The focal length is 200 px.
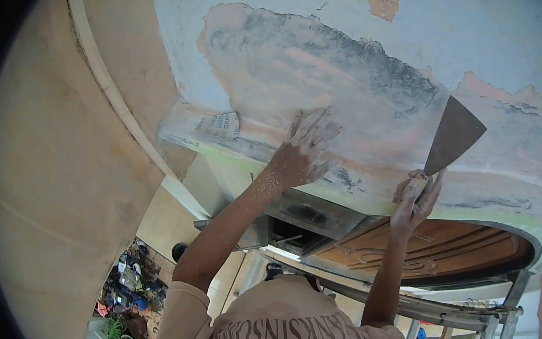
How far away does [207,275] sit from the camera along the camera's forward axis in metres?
0.291

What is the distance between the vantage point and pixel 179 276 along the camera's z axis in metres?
0.264

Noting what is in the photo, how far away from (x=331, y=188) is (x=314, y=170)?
0.208 ft

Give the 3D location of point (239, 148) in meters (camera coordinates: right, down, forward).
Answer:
(-0.066, -0.043, 0.418)

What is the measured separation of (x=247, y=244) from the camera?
2.566 m

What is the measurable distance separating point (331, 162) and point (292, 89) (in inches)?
5.75

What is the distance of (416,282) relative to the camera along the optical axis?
1813 millimetres

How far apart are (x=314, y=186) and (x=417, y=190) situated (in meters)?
0.195

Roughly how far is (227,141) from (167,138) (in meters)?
0.166

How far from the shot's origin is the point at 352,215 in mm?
672

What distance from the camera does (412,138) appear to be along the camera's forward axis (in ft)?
0.956

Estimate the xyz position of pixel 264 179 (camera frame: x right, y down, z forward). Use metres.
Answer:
(-0.012, 0.017, 0.361)

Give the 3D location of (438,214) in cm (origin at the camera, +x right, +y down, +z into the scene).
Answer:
(31.2, 8.3, 27.6)

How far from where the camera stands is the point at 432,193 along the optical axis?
0.734 feet

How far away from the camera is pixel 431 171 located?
0.749 ft

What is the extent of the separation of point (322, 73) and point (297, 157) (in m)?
0.146

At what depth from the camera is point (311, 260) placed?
2.339 m
